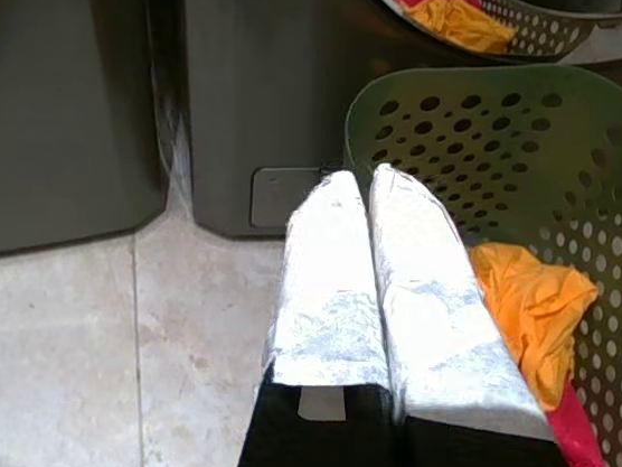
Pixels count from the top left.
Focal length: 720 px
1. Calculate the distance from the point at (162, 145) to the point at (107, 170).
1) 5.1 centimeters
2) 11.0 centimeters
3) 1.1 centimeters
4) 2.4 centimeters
2
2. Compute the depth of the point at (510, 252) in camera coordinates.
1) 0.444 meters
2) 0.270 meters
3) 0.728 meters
3
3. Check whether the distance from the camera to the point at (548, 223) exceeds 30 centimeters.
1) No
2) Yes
2
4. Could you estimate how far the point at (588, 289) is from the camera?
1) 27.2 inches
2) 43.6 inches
1
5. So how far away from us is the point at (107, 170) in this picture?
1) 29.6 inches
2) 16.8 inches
1
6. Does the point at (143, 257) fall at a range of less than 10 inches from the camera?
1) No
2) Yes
1
